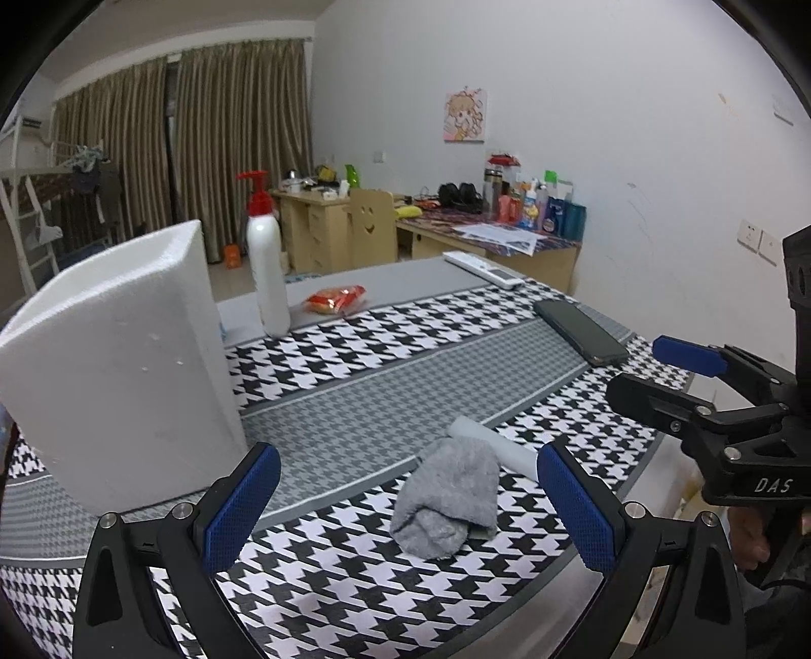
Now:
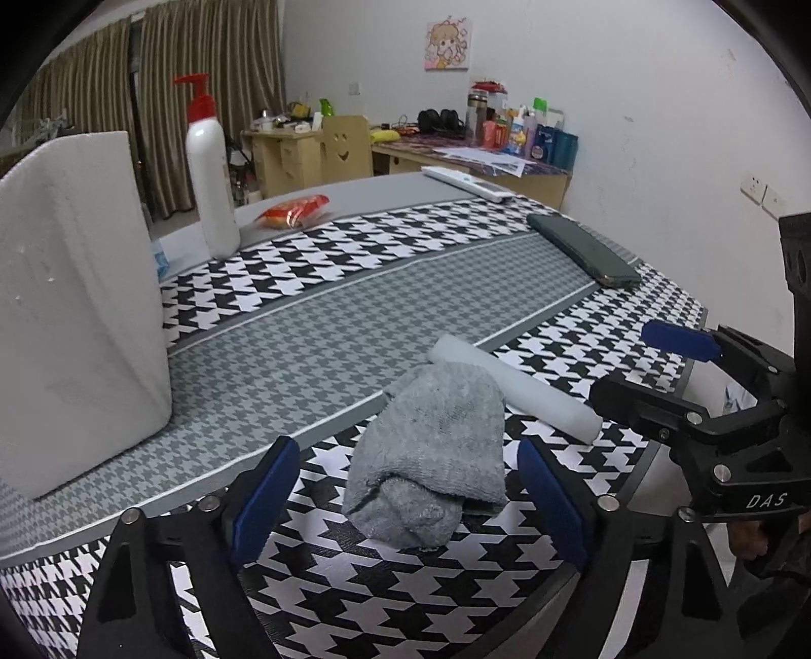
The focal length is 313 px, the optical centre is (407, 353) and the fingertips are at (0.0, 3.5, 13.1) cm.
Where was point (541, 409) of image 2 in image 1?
[528, 470]
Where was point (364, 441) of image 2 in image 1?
[405, 487]
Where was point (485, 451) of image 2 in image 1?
[484, 496]
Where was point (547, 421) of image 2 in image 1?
[532, 478]
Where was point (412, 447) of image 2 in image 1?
[436, 490]
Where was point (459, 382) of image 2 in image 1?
[468, 451]
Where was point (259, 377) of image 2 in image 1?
[321, 441]
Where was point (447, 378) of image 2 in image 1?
[460, 447]
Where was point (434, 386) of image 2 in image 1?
[450, 453]
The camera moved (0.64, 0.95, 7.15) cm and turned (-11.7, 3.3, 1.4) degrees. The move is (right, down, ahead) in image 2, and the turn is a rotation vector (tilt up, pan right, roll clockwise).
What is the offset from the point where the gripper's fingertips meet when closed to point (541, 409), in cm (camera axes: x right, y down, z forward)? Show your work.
Same point in image 1: (528, 470)
Lens distortion: too large to triangulate
Estimated depth ~ 15.6 cm
Right of the camera ~ 7.2 cm
Down from the camera ~ 3.1 cm
Offset = (right, down, depth) - fingertips = (7.2, 3.1, 15.6) - (0.0, 3.5, 13.1) = (7.2, -0.4, 2.5) cm
Between the fingers? no
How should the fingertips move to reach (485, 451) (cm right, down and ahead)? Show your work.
Same point in image 1: (484, 496)
Lens distortion: too large to triangulate
Estimated depth ~ 12.6 cm
Right of the camera ~ 3.3 cm
Down from the camera ~ 4.2 cm
Offset = (right, down, depth) - fingertips = (3.3, 4.2, 12.6) - (0.0, 3.5, 13.1) = (3.3, 0.7, -0.5) cm
Between the fingers? maybe
